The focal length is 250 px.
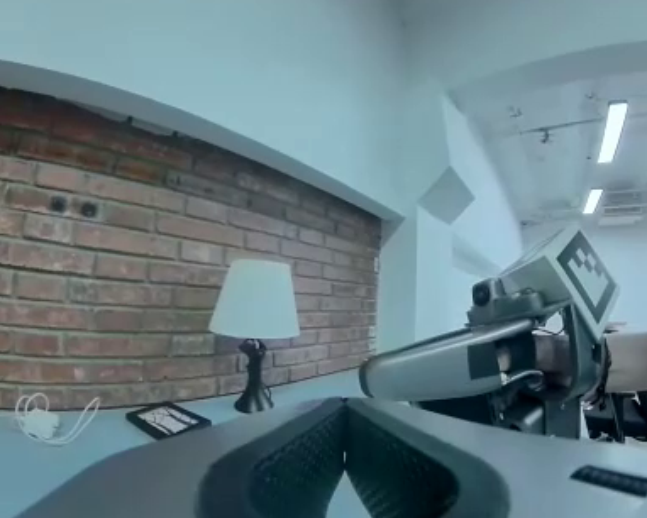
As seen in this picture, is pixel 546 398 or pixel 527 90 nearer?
pixel 546 398

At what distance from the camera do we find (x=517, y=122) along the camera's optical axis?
2195mm

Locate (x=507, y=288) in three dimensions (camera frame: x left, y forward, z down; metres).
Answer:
(-0.137, 0.162, 0.021)

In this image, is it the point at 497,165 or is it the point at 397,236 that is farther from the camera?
the point at 497,165

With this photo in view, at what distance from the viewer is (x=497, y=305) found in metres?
0.157

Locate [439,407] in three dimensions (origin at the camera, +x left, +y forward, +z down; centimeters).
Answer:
(-7.3, 13.8, 9.5)

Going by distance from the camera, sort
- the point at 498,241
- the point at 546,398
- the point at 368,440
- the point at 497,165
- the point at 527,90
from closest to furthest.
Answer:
the point at 368,440 → the point at 546,398 → the point at 527,90 → the point at 498,241 → the point at 497,165

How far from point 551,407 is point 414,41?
1888mm

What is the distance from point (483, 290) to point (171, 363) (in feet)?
2.162

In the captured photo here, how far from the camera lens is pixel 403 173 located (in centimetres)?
110.8

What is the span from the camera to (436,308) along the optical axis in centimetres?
111.6

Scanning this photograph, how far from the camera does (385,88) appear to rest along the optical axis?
1.086 m

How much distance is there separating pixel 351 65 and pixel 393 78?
0.379 m

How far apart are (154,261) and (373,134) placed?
893 mm

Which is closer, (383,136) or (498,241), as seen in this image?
(383,136)

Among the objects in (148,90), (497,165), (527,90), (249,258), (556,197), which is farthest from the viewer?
(556,197)

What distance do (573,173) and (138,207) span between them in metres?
4.839

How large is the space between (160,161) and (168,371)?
51.1 centimetres

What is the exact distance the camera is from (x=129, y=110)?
460mm

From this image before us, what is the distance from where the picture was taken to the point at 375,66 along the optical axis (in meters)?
1.042

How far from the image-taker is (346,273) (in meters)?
1.003

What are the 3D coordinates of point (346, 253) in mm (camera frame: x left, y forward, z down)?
(-90, 1012, -24)

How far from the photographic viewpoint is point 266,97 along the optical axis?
0.637m
